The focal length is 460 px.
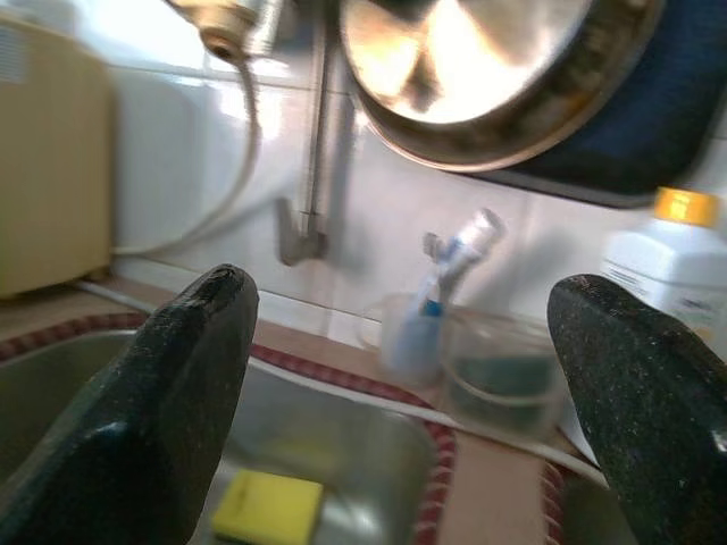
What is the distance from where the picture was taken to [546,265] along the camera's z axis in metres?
0.446

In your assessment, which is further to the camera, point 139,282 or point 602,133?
point 139,282

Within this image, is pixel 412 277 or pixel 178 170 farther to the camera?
pixel 178 170

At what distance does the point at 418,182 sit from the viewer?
471mm

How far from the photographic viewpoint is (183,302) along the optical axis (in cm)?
7.7

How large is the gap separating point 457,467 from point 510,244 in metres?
0.218

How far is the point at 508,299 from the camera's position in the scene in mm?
463

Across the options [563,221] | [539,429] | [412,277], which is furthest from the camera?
[412,277]

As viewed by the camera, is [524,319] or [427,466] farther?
[524,319]

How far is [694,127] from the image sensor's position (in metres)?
0.352

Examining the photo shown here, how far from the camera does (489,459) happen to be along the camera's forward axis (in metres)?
0.361

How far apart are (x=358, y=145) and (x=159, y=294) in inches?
12.51

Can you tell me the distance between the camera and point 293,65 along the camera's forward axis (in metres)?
0.490

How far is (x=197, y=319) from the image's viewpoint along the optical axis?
0.072 m

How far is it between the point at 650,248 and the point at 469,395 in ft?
0.588

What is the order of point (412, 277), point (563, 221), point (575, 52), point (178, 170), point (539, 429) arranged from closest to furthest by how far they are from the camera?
point (575, 52), point (539, 429), point (563, 221), point (412, 277), point (178, 170)

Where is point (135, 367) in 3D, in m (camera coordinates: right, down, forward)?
(-0.031, 0.014, 0.062)

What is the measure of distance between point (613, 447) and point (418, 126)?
36.0 centimetres

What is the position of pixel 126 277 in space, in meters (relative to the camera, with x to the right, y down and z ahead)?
(-0.318, 0.014, 0.618)

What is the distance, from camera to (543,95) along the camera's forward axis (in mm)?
347

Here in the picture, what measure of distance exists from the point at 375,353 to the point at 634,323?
45.1cm

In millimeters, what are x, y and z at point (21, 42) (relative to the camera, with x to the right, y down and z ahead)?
(-323, -213, 434)

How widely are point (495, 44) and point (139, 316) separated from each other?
459mm
